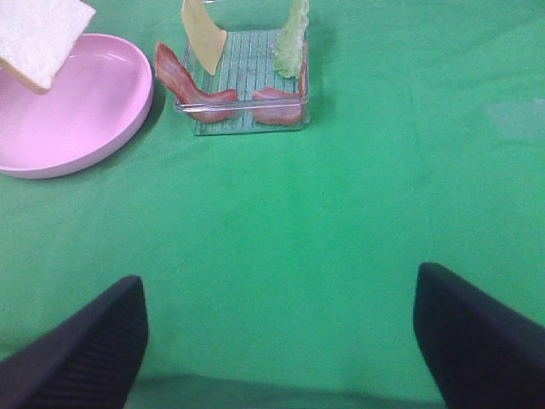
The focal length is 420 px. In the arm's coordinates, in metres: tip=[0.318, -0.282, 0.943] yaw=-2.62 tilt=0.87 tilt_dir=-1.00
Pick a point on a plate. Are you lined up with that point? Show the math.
Plate: at (77, 112)
Going straight down, the gripper lands at: (280, 377)
Gap right in the picture ~ -0.222 m
Gap up in the picture ~ 0.275 m
Picture right, in the arm's axes = (cos(yaw), sin(yaw)) = (cos(-2.62), sin(-2.62)) = (-0.867, -0.498)
Picture up, in the arm's axes = (-sin(yaw), cos(yaw)) = (0.498, -0.867)
Move = gap right * picture right + gap up * picture up = -0.222 * (-0.867, -0.498) + 0.275 * (0.498, -0.867) = (0.329, -0.128) m
New position = tip + move = (0.318, -0.282) + (0.329, -0.128) = (0.647, -0.410) m
Distance to move = sqrt(0.329**2 + (-0.128)**2) = 0.353 m
Lined up (within 0.02 m)? 0.353 >= 0.02, so no
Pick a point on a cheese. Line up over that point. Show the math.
Cheese: at (203, 35)
Going straight down, the gripper lands at: (280, 377)
Gap right in the picture ~ -0.084 m
Gap up in the picture ~ 0.359 m
Picture right, in the arm's axes = (cos(yaw), sin(yaw)) = (cos(-2.62), sin(-2.62)) = (-0.867, -0.498)
Picture up, in the arm's axes = (-sin(yaw), cos(yaw)) = (0.498, -0.867)
Move = gap right * picture right + gap up * picture up = -0.084 * (-0.867, -0.498) + 0.359 * (0.498, -0.867) = (0.252, -0.269) m
New position = tip + move = (0.318, -0.282) + (0.252, -0.269) = (0.570, -0.551) m
Distance to move = sqrt(0.252**2 + (-0.269)**2) = 0.369 m
Lined up before moving (within 0.02 m)? 0.369 >= 0.02, so no
